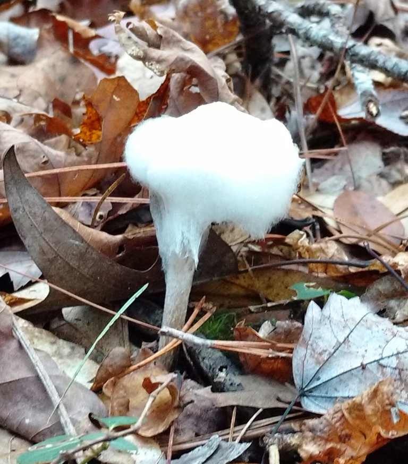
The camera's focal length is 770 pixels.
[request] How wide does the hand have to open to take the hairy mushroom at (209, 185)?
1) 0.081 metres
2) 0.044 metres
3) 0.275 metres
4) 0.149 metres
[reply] 2
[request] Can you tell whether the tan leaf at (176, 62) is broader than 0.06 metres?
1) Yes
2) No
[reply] 2
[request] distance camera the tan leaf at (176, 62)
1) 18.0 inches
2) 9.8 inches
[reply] 2
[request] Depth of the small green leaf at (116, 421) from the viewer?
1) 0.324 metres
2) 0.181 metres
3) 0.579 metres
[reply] 2
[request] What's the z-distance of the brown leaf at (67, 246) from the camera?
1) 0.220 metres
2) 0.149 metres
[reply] 1
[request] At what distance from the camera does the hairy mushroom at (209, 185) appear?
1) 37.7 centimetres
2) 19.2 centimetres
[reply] 2
